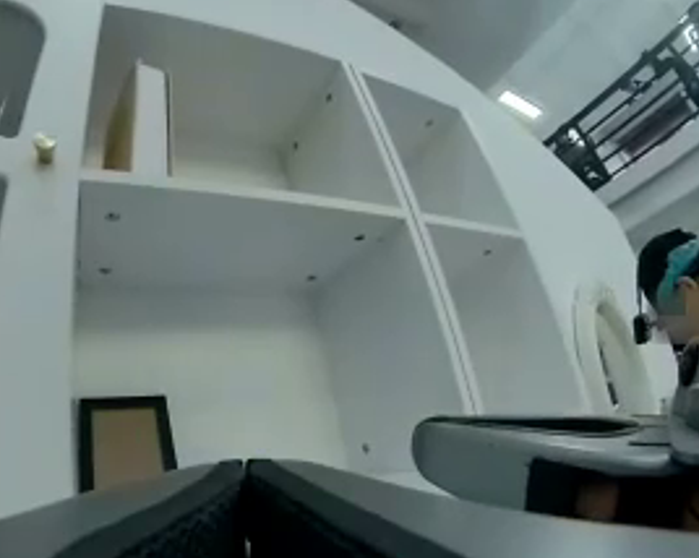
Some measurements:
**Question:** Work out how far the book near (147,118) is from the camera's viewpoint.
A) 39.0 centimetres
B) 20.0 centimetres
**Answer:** A

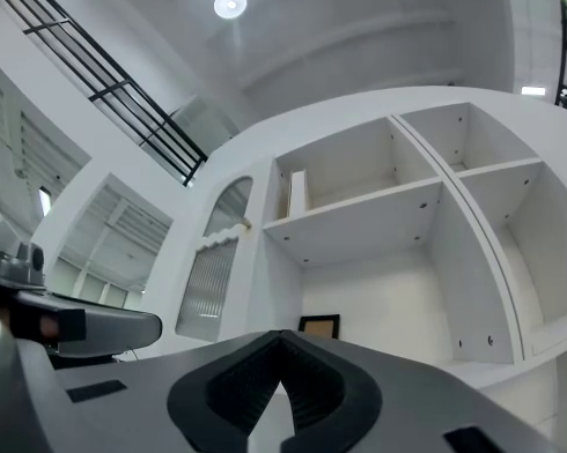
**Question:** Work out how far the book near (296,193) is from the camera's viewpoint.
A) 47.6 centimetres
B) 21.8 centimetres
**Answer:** A

